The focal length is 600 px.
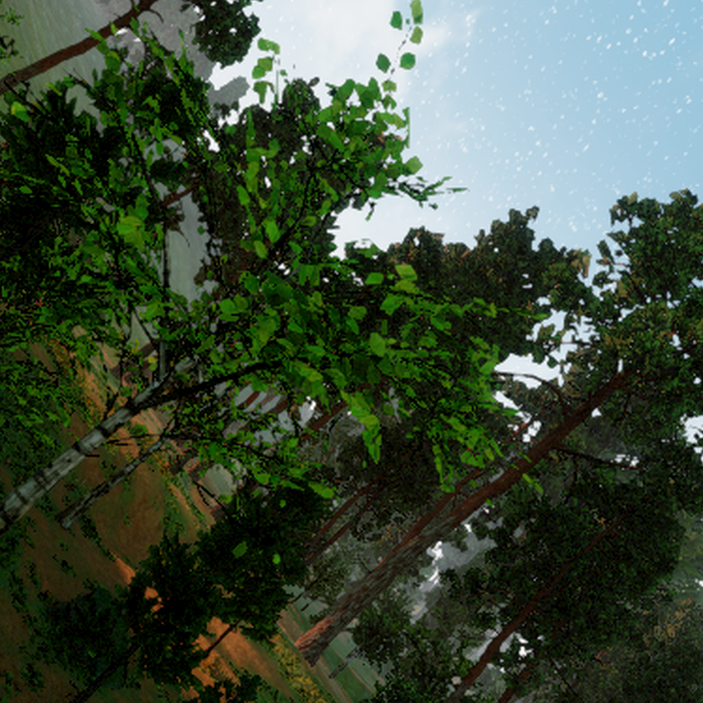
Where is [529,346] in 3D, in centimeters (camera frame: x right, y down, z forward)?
(1300, -5, 4602)

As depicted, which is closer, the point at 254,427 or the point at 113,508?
the point at 254,427

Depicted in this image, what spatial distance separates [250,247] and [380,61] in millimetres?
4120

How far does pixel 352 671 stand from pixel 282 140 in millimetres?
47162

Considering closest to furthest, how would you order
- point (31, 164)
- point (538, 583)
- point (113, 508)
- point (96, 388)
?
point (31, 164)
point (113, 508)
point (96, 388)
point (538, 583)

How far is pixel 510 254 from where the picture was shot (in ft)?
172

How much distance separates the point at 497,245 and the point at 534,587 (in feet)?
92.7

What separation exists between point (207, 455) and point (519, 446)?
55753mm

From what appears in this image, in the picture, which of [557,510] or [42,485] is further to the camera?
[557,510]

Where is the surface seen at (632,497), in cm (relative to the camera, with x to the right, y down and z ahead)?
(1896, 1012, 4145)

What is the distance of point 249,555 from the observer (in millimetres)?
14542

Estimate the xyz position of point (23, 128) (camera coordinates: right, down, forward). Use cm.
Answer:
(-950, -632, 1756)

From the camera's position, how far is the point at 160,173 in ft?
68.3

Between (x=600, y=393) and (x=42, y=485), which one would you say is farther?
(x=600, y=393)

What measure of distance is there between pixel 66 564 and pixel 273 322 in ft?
53.1

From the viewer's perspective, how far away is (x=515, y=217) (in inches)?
2143

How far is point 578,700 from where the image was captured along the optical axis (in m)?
46.2

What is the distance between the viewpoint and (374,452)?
697cm

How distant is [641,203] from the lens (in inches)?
1655

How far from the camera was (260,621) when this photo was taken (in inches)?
846

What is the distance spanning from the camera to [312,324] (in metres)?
6.50

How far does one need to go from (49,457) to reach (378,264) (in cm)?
2624

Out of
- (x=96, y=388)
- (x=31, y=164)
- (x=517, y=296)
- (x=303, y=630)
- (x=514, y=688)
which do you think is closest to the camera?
(x=31, y=164)
